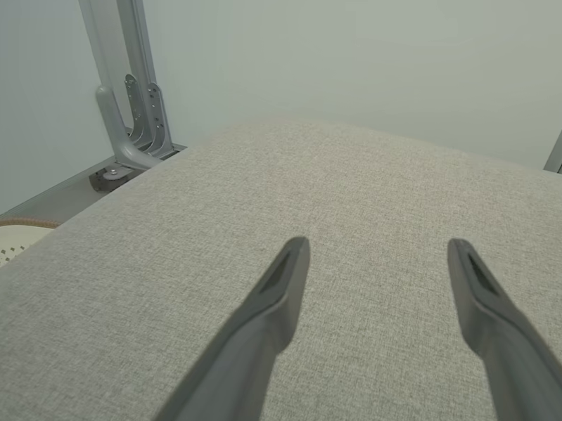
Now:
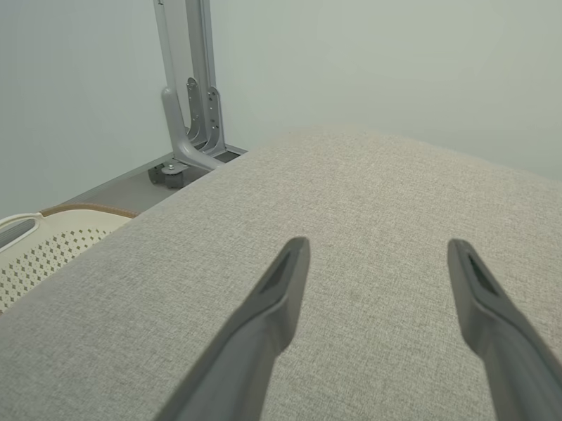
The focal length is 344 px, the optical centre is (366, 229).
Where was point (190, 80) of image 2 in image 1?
[129, 77]
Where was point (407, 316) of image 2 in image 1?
[345, 322]
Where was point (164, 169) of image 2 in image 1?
[106, 174]
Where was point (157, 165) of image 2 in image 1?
[98, 171]
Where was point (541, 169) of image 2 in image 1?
[497, 152]
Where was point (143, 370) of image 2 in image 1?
[38, 413]
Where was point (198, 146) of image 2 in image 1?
[142, 148]
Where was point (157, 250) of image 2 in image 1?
[63, 270]
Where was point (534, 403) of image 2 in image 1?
on the gripper
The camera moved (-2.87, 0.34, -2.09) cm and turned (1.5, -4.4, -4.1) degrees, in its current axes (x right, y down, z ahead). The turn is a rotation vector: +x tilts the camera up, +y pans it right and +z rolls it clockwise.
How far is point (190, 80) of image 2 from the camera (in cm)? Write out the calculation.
Same point in image 1: (129, 77)
Lens distortion: too large to triangulate
Estimated depth ≈ 90.9 cm
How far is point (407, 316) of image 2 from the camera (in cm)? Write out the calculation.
Same point in image 1: (345, 322)
Lens distortion: small
Without the rotation = (345, 322) rotated by (-1.5, 4.4, 4.1) degrees = (364, 331)
Disparity in x = 364 − 407 = -43 px
Pixels from centre = 364 − 366 = -2 px
Depth = (focal length × move right − pixels from centre × move ahead) / disparity = (344 × (-2.87) − (-2) × (-2.09)) / (-43) = (-987.28 − 4.18) / (-43) = -991.46 / (-43) = 23.1 cm
